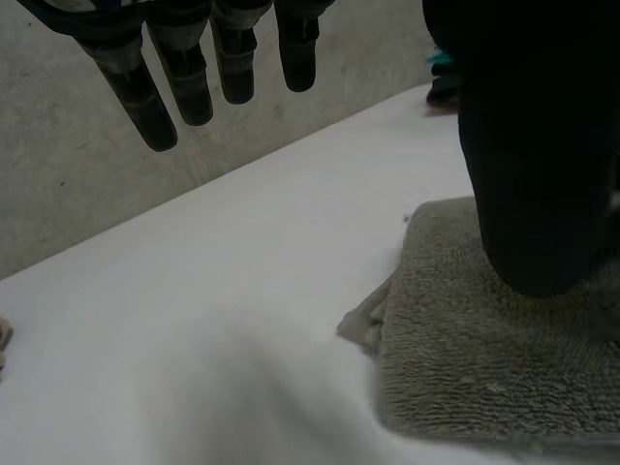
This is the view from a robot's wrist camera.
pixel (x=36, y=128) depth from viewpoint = 0.579 m
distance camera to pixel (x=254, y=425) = 0.230 m
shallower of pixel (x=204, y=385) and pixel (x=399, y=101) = Pixel (x=204, y=385)
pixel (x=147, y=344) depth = 0.330 m
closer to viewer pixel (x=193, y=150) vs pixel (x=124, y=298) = Pixel (x=124, y=298)
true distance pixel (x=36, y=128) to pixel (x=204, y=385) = 0.538 m
